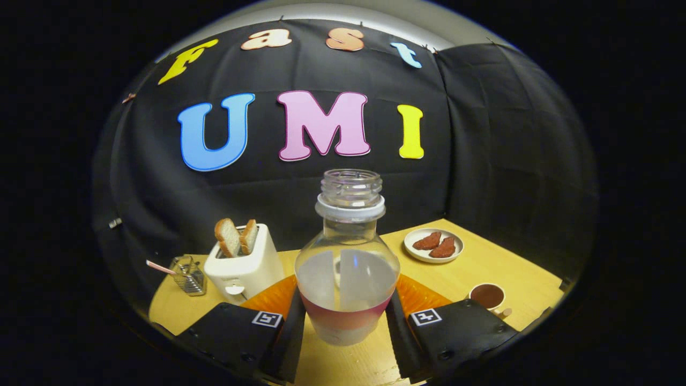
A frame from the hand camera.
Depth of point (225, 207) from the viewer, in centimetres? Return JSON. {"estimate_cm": 50.0}
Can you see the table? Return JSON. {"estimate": true}
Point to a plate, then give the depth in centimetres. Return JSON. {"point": [433, 245], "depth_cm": 49.1}
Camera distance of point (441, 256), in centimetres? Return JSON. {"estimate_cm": 43.4}
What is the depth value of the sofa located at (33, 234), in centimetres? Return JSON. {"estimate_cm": null}
